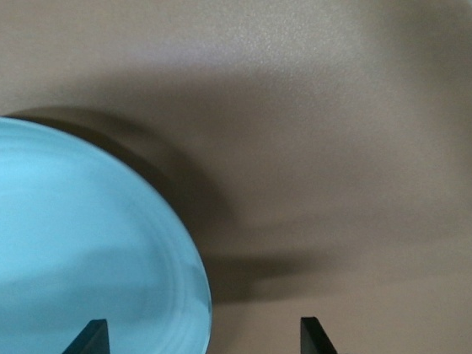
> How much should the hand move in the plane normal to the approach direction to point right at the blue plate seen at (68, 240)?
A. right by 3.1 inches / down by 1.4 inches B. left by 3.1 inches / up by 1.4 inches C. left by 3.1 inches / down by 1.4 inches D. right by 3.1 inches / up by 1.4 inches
B. left by 3.1 inches / up by 1.4 inches
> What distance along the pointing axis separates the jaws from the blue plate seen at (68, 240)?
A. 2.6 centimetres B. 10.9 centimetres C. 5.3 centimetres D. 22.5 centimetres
A. 2.6 centimetres
